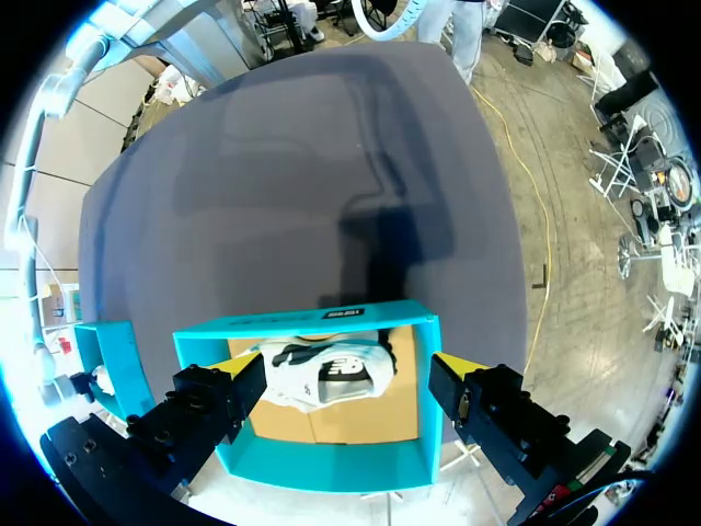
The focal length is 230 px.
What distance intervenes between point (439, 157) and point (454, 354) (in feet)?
1.18

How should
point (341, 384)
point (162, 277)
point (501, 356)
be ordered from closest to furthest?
point (341, 384) < point (501, 356) < point (162, 277)

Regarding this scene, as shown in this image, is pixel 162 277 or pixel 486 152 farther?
pixel 162 277

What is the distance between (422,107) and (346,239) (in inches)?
12.63

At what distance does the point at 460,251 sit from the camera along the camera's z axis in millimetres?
366

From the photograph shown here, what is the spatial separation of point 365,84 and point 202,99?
475 millimetres

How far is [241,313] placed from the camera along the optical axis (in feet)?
1.33

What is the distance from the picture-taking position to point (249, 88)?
417mm

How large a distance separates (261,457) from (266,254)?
0.41 metres

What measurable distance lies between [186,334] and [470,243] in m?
0.48

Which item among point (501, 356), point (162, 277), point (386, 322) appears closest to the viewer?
point (386, 322)

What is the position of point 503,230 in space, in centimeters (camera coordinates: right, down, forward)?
(28.7, -7.0, 35.8)

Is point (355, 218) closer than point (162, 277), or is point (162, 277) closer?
point (355, 218)

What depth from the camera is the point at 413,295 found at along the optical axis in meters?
0.37

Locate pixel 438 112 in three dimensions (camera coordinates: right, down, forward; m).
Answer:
(0.185, -0.321, 0.372)

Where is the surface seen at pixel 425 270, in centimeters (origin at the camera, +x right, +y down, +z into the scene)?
(12.8, 0.3, 37.3)

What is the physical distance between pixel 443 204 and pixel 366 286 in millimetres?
196

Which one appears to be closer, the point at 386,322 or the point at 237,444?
the point at 386,322

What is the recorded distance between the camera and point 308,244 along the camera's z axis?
0.39m

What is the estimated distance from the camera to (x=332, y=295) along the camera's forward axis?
38.7cm

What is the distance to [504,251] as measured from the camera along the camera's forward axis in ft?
1.17

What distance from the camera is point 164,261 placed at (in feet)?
1.41

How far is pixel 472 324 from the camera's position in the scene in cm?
36.2
